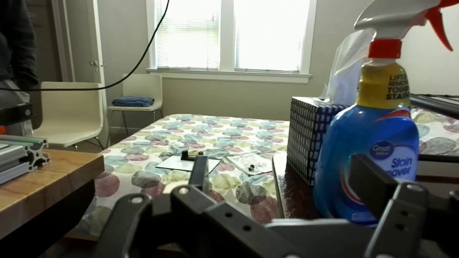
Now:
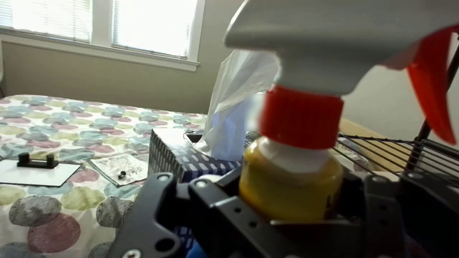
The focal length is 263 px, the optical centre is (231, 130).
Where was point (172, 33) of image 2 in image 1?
[285, 51]
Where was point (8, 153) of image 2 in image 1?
[174, 151]
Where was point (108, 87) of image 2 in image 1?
[232, 105]
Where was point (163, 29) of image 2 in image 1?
[276, 49]
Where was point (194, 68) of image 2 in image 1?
[307, 80]
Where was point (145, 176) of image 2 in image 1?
[269, 169]
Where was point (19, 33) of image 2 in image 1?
[172, 70]
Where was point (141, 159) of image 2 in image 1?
[265, 157]
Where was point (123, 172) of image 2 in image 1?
[252, 166]
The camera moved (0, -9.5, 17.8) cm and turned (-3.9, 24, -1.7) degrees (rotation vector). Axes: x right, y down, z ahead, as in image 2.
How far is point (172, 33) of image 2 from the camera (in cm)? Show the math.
Match in image 1: (285, 51)
Lens distortion: small
Without the rotation = (285, 51) rotated by (3.9, -24, 1.7) degrees = (176, 31)
Shift in x = 176 - 172 = 4 px, too small to triangulate
Depth ~ 280.2 cm
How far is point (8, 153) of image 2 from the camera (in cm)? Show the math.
Match in image 1: (174, 151)
Lens distortion: small
Without the rotation = (174, 151) rotated by (3.9, -24, 1.7) degrees = (38, 131)
Shift in x = 38 - 8 = 30 px
Pixels from centre = 38 - 231 = -193 px
Depth = (focal length * move right - pixels from centre * move ahead) / shift = (263 * 0 - (-193) * 17.8) / 30 = (0 - (-3435.4)) / 30 = 3435.4 / 30 = 114.5 cm
